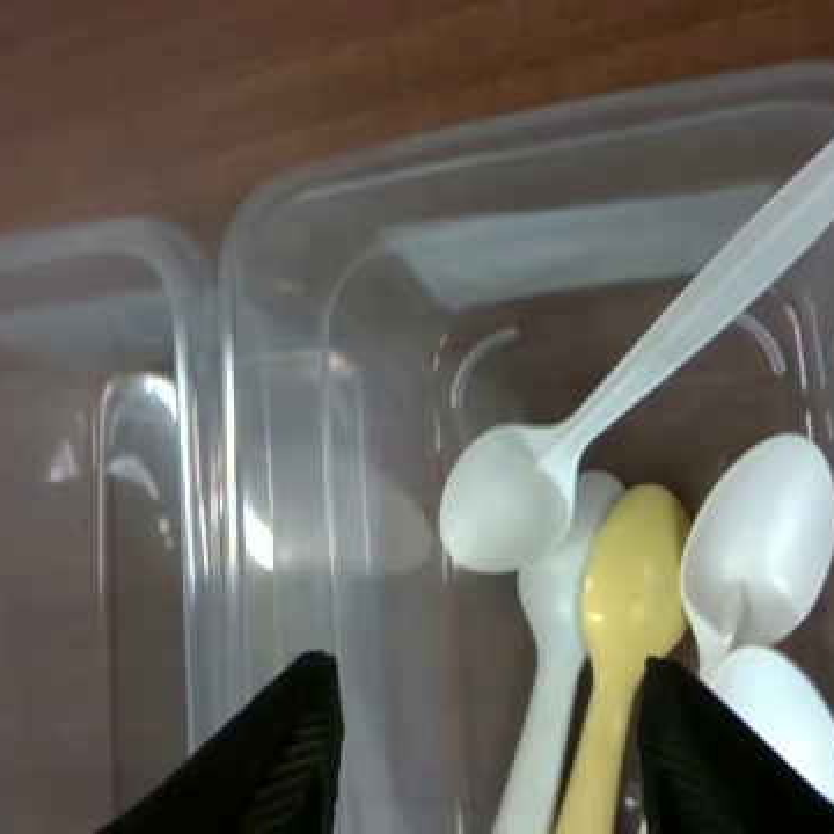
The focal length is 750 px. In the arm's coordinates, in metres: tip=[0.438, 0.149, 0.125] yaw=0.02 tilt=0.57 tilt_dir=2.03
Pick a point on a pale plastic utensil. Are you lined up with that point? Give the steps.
Pale plastic utensil: at (550, 582)
Where the gripper would land: (604, 573)
Gap right in the picture ≈ -0.016 m
Gap up in the picture ≈ -0.004 m
Picture right, in the arm's axes = (cos(yaw), sin(yaw)) = (cos(0.02), sin(0.02)) = (1.000, 0.020)
Picture up, in the arm's axes = (-sin(yaw), cos(yaw)) = (-0.020, 1.000)
Move = gap right × picture right + gap up × picture up = -0.016 × (1.000, 0.020) + (-0.004) × (-0.020, 1.000) = (-0.016, -0.004) m
Goal = tip + move = (0.438, 0.149) + (-0.016, -0.004) = (0.422, 0.145) m
Length of the move = √((-0.016)² + (-0.004)²) = 0.016 m
Lined up (within 0.02 m)? 0.016 < 0.02, so yes
